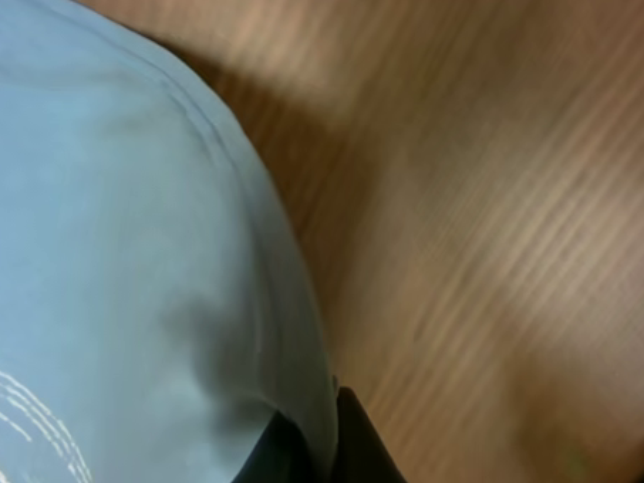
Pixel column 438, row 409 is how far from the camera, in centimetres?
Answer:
about 30.8 centimetres
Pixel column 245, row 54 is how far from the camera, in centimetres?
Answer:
about 22.8 centimetres
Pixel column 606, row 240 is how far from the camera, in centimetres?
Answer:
about 25.7 centimetres
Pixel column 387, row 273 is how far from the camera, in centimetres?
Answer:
about 27.1 centimetres
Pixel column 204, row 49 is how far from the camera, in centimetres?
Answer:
about 22.8 centimetres
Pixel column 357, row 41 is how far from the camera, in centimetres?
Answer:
about 22.4 centimetres
